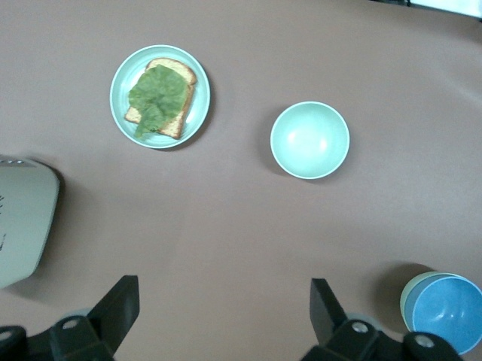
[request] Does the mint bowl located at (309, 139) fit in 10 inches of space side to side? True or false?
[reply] true
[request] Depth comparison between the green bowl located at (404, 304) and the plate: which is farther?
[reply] Of the green bowl located at (404, 304) and the plate, the one farther from the camera is the plate.
